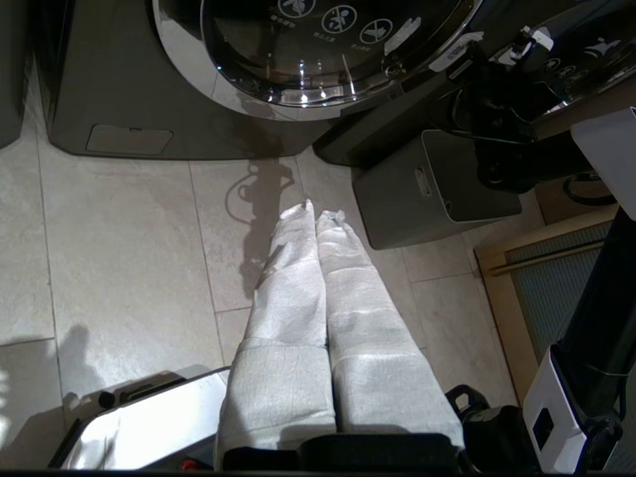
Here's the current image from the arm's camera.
Note to self: check how much farther the point at (121, 165) is from the camera than the point at (499, 438). (in millimetres) Digits only. 402
Relative to the point at (91, 186), how far back does the point at (394, 176) sit, in millimetres? Digits only. 342
Quick one: the point at (168, 302) nearer the lens than the point at (482, 349)? (Y/N) Y
Work out how far the point at (182, 261) is from the camera's viewpoint. (in millimetres) Digits only. 1014
distance from the point at (182, 261) to the point at (482, 349), in millimetres? Digits only. 1078
Taking depth into account, what's the distance between the point at (91, 186) and the point at (168, 302), in millimetres? Digits only. 311
Give the 3D distance separating the point at (121, 165) and the point at (499, 438). (in millimetres) Digits only. 912
